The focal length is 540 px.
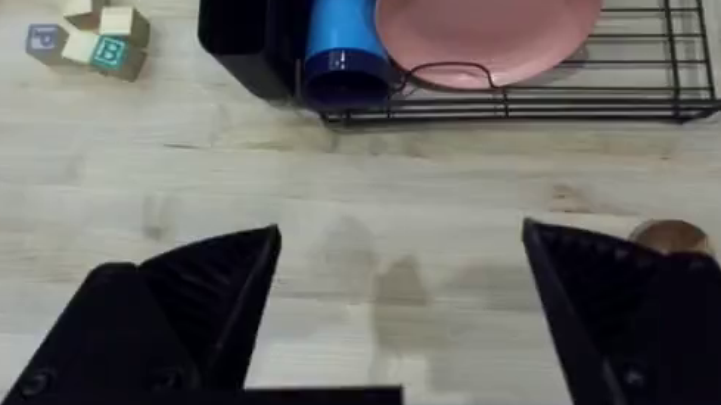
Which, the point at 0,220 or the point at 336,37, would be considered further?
the point at 0,220

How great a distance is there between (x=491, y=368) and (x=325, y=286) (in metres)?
0.162

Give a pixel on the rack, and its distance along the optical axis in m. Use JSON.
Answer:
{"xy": [683, 18], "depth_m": 0.511}

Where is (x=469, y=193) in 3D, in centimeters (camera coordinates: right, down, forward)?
(10.1, -0.8, 49.5)

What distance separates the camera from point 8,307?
51.3cm

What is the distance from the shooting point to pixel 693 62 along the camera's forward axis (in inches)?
19.70

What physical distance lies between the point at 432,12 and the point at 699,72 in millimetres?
277

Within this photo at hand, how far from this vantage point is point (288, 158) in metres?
0.517

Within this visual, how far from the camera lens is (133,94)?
0.545 m

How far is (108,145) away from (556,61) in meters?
0.426

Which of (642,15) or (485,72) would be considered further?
(642,15)

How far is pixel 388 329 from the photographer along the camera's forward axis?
478 mm

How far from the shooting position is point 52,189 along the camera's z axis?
532 mm

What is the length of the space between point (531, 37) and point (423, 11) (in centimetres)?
9.8

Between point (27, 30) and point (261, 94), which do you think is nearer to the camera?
point (261, 94)

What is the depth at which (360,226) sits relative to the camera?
1.635 ft

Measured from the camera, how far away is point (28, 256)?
52.1 cm

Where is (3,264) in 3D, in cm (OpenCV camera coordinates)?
(-32.8, 5.7, 52.1)
